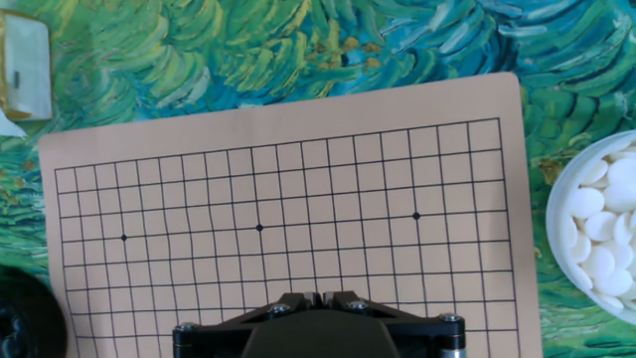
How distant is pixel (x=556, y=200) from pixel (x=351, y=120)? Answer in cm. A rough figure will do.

Estimated: 16 centimeters.

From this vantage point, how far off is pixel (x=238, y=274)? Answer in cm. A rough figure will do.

Estimated at 40 centimeters.

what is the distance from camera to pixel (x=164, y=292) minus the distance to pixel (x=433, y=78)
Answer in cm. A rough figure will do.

7 centimeters, approximately.

